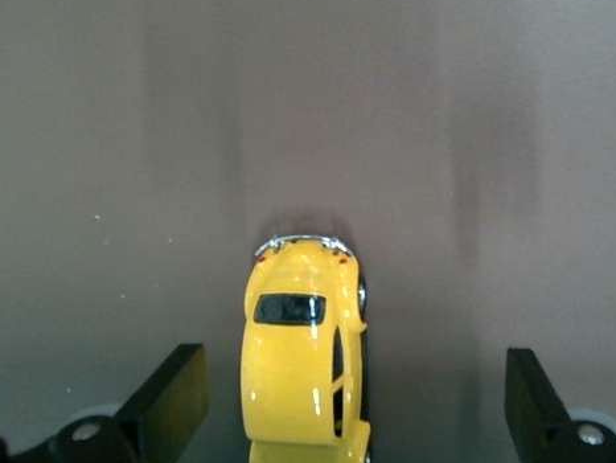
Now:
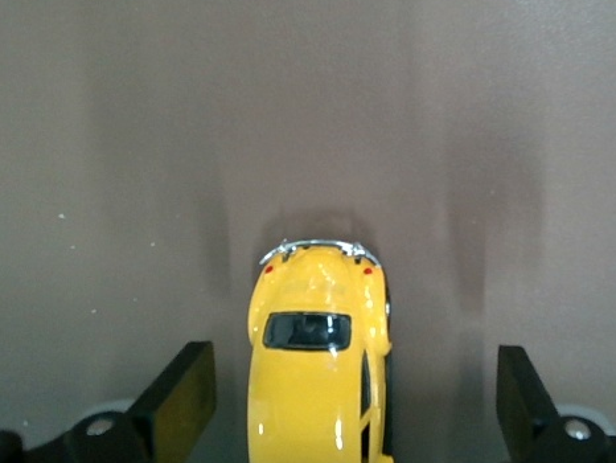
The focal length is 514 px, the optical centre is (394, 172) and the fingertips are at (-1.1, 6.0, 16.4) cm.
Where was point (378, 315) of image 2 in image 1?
[351, 298]
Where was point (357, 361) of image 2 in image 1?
[330, 334]
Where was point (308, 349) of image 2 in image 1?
[291, 324]
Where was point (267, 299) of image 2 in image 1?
[259, 284]
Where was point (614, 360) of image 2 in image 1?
[565, 344]
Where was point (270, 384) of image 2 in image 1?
[260, 355]
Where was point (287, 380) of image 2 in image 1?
[274, 351]
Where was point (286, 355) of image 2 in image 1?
[272, 329]
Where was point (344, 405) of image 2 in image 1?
[319, 372]
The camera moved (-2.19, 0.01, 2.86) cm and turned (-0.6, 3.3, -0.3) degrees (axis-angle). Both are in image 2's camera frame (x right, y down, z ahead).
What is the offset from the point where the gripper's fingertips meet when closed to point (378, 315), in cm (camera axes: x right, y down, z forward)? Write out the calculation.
In image 1: (351, 298)
Lens distortion: small
Without the rotation = (351, 298) rotated by (0.6, -3.3, 0.3) degrees = (321, 293)
Disparity in x = 321 - 378 = -57 px
Pixels from centre = 321 - 394 = -73 px
Depth = (focal length * move right - pixels from centre * move ahead) / disparity = (514 * (-2.19) - (-73) * 2.86) / (-57) = (-1125.66 - (-208.78)) / (-57) = -916.88 / (-57) = 16.1 cm
Right of the camera = (x - centre x) * depth / focal length = (378 - 394) * 16.1 / 514 = -0.5 cm
Down from the camera = (y - centre y) * depth / focal length = (315 - 172) * 16.1 / 514 = 4.5 cm
From the fingertips = (right, down, depth) - fingertips = (-0.5, 4.5, 16.1) - (-1.1, 6.0, 16.4) = (0.6, -1.5, -0.3) cm
Is that point where the fingertips would close? maybe
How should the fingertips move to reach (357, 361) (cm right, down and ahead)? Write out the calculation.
In image 1: (330, 334)
Lens distortion: small
Without the rotation = (330, 334) rotated by (0.6, -3.3, 0.3) degrees = (299, 329)
Disparity in x = 299 - 357 = -58 px
Pixels from centre = 299 - 394 = -95 px
Depth = (focal length * move right - pixels from centre * move ahead) / disparity = (514 * (-2.19) - (-95) * 2.86) / (-58) = (-1125.66 - (-271.7)) / (-58) = -853.96 / (-58) = 14.7 cm
Right of the camera = (x - centre x) * depth / focal length = (357 - 394) * 14.7 / 514 = -1.1 cm
Down from the camera = (y - centre y) * depth / focal length = (361 - 172) * 14.7 / 514 = 5.4 cm
From the fingertips = (right, down, depth) - fingertips = (-1.1, 5.4, 14.7) - (-1.1, 6.0, 16.4) = (0.0, -0.6, -1.7) cm
Is that point where the fingertips would close? yes
